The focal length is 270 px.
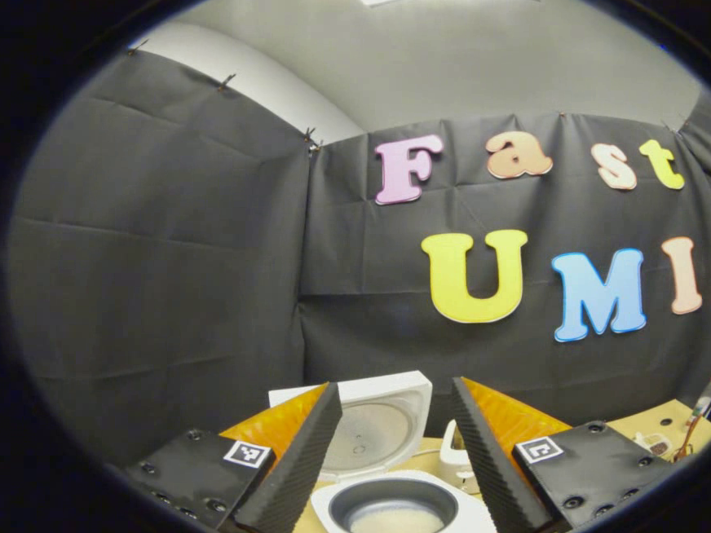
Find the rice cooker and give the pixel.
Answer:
[397,503]

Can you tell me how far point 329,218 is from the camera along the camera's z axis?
1143 millimetres

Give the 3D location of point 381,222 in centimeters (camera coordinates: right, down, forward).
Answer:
(10.2, -19.9, 100.6)

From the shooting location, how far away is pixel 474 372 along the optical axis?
714 mm

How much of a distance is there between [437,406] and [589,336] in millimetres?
579

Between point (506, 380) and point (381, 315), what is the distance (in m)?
0.505

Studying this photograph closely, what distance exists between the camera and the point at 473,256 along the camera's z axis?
0.804 metres

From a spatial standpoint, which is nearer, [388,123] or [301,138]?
[301,138]

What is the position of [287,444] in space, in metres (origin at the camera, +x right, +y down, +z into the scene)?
(-0.032, 0.084, 0.083)

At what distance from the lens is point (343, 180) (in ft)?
3.843

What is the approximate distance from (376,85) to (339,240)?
2208mm

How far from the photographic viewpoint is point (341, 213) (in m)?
1.119

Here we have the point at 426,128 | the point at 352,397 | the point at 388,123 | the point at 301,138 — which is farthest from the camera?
the point at 388,123

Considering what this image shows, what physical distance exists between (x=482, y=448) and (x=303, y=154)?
4.835 feet

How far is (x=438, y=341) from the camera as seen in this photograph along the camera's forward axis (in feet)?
2.602

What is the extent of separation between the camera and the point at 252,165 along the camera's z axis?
3.180 feet

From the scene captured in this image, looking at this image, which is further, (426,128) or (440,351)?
(426,128)

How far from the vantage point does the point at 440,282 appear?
0.830 m
